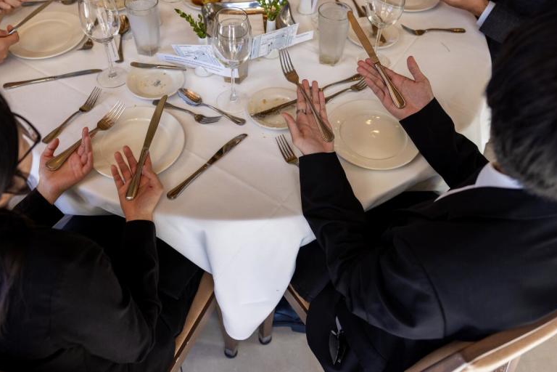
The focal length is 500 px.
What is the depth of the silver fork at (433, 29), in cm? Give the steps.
Edges: (402, 28), (465, 31)
Actual size across the line of sight ≈ 18.3 cm
Size in the image = √((465 − 402)² + (31 − 28)²) = 63 px
Distance = focal length × actual size / size in the image = 500 × 18.3 / 63 = 145.2 cm
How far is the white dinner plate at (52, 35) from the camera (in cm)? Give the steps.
Edges: (10, 50), (81, 26)
Actual size across the line of sight ≈ 21.3 cm
Size in the image = √((81 − 10)² + (50 − 26)²) = 75 px
Distance = focal length × actual size / size in the image = 500 × 21.3 / 75 = 142.0 cm
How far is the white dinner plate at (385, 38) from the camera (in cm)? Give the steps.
Edges: (348, 29), (400, 38)
Actual size across the line of sight ≈ 15.0 cm
Size in the image = √((400 − 348)² + (38 − 29)²) = 53 px
Distance = focal length × actual size / size in the image = 500 × 15.0 / 53 = 141.5 cm
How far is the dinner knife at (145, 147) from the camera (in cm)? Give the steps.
Edges: (163, 95), (128, 200)
Actual size across the line of sight ≈ 24.0 cm
Size in the image = √((163 − 128)² + (200 − 95)²) = 111 px
Distance = focal length × actual size / size in the image = 500 × 24.0 / 111 = 108.1 cm
